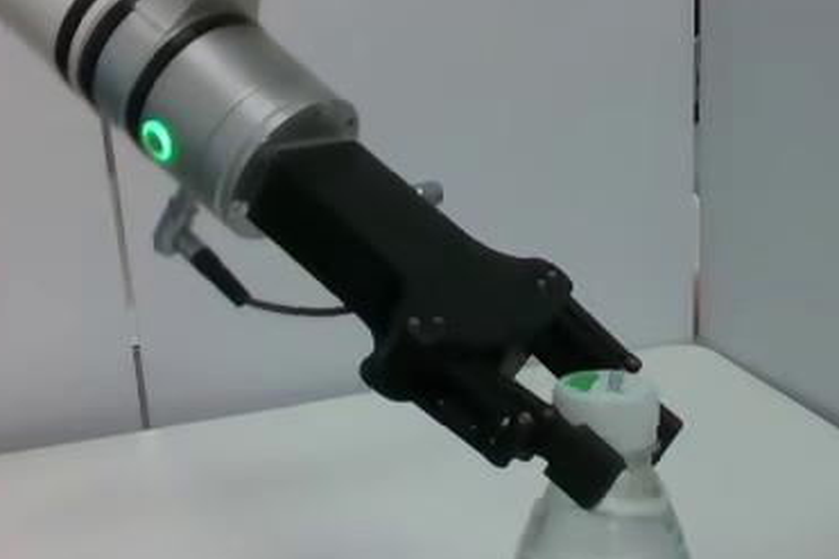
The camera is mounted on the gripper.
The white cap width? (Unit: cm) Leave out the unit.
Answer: 3.3
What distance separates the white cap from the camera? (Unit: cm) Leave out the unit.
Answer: 44.0
